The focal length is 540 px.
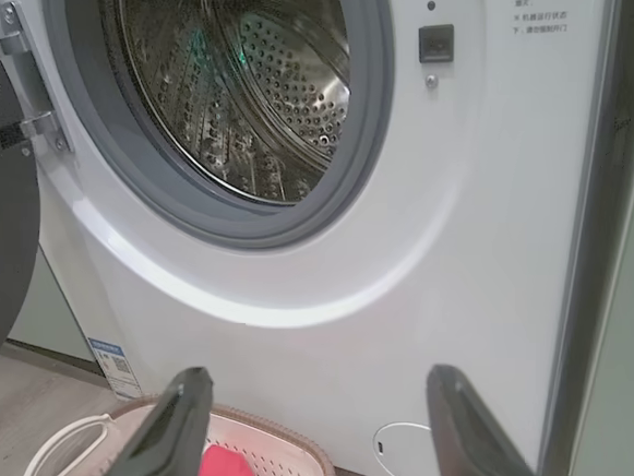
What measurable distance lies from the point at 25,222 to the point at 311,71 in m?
0.411

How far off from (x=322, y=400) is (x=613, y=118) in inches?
15.10

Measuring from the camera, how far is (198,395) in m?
0.095

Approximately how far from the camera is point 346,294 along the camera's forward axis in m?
0.514

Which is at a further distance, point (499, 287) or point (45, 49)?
point (45, 49)

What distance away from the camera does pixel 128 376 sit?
763mm

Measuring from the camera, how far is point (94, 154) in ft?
1.970

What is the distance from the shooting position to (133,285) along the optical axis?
2.114 ft

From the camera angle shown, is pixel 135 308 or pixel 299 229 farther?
pixel 135 308

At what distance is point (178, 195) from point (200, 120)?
0.501ft

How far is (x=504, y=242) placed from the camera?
40.2cm

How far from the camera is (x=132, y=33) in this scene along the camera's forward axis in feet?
1.988

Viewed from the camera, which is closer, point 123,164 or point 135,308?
point 123,164

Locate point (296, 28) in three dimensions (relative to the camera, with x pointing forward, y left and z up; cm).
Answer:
(79.1, 2.8, 27.9)

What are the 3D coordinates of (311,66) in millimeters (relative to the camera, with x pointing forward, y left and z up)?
(772, 7, 225)

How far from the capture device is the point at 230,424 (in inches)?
22.55

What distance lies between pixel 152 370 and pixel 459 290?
0.469 m

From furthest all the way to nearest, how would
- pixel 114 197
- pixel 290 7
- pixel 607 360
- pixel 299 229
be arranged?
pixel 290 7, pixel 114 197, pixel 299 229, pixel 607 360

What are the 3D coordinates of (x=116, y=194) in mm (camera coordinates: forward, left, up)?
(614, 223, 46)

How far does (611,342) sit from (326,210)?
0.258 metres

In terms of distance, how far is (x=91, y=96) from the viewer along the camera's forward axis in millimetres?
565

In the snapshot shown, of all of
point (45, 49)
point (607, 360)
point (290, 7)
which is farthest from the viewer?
point (290, 7)

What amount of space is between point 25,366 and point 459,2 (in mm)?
997
